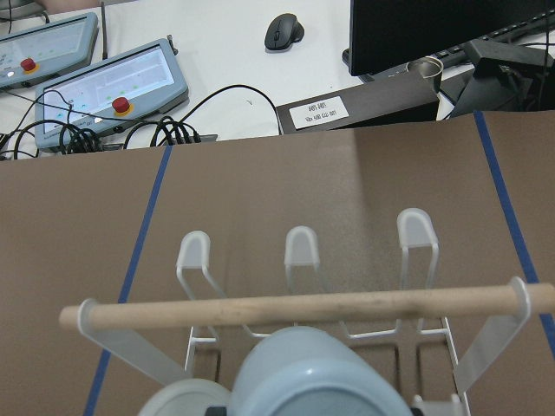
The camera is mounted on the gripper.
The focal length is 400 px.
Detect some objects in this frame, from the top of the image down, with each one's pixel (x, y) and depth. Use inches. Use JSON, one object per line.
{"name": "black computer mouse", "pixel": [285, 29], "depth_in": 32.3}
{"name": "black monitor", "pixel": [384, 35], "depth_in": 19.0}
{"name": "black keyboard", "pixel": [454, 55], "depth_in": 27.2}
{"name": "metal cup", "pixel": [430, 68], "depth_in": 25.5}
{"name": "black box", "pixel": [405, 97], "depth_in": 23.0}
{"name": "white metal rack", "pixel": [414, 227], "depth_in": 9.2}

